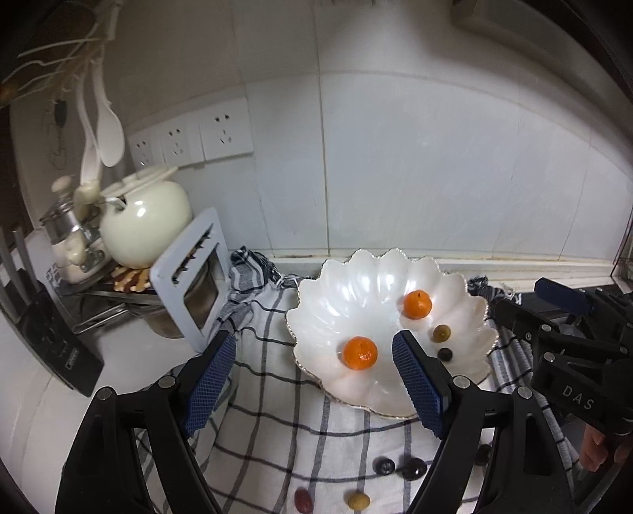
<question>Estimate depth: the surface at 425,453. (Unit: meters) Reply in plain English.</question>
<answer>Approximately 0.198 meters.</answer>
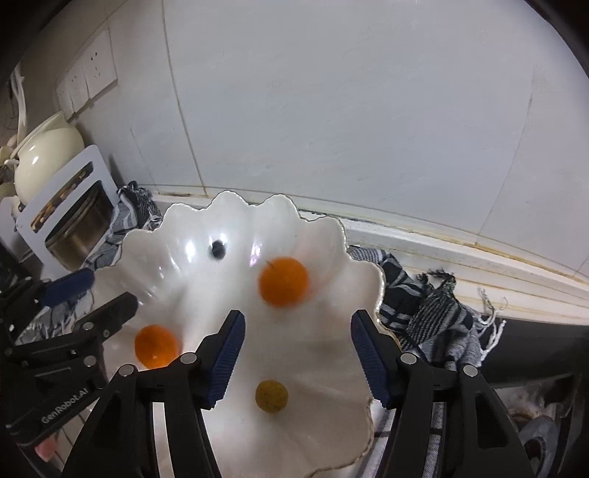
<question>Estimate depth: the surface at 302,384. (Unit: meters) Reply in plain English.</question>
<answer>Approximately 0.162 meters.</answer>
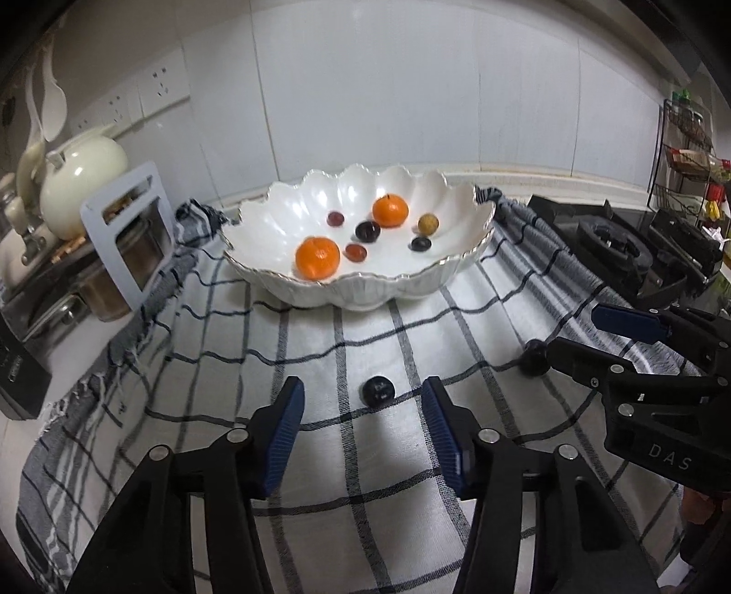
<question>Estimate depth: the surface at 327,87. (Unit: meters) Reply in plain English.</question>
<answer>Approximately 0.304 meters.</answer>
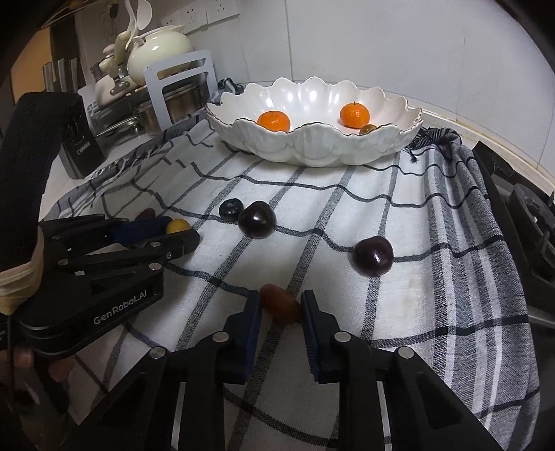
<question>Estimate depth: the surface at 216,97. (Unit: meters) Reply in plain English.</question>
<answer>Approximately 0.378 meters.</answer>
